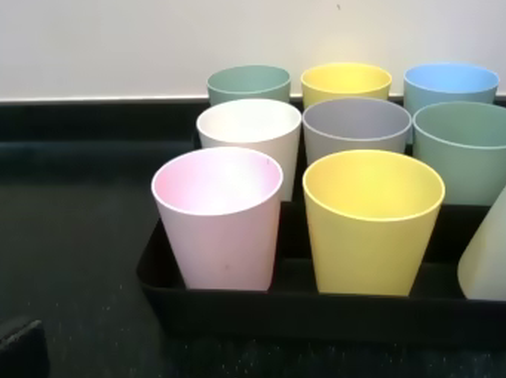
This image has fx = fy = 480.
Tell me the width of the yellow cup in the real world. (Unit: cm)
I'd say 6 cm.

What's the 3D distance the black tray located at (230, 307) to the yellow cup located at (371, 221)? (Unit: cm)
approx 9 cm

Which is the closer of the two, the yellow cup or the black tray?
The closer one is the yellow cup.

